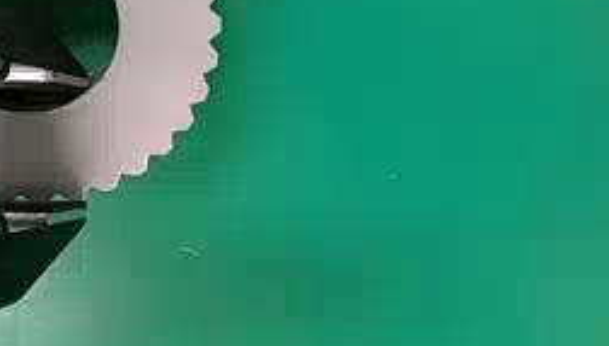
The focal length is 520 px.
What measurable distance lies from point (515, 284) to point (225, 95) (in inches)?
7.68

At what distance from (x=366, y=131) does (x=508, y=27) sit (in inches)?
3.70

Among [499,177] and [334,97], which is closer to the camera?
[334,97]

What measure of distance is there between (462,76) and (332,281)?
12.2 centimetres

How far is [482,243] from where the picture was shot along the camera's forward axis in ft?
0.939

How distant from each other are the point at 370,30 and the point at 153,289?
0.512 feet

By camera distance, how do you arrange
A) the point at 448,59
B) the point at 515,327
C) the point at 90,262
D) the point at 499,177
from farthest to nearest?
the point at 515,327
the point at 499,177
the point at 448,59
the point at 90,262

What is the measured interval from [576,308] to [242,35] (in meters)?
0.255

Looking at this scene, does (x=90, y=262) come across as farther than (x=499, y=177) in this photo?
No

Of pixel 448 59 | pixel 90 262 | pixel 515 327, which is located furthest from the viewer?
pixel 515 327

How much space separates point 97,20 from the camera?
0.213 meters

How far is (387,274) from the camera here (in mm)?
271

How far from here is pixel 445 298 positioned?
285 millimetres

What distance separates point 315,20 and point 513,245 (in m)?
0.167

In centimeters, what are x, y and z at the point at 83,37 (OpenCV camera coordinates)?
(-9.2, -5.7, 21.3)

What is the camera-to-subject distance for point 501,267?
29.4cm

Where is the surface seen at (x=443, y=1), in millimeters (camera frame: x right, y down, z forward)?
(68, -84, 252)

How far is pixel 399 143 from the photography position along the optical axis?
25.9 centimetres

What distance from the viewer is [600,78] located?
0.291 m

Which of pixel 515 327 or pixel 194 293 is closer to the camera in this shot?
pixel 194 293

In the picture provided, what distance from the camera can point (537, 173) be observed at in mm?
290

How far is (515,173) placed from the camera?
28.5cm

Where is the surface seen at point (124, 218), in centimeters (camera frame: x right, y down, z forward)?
(-7.9, 2.0, 23.0)
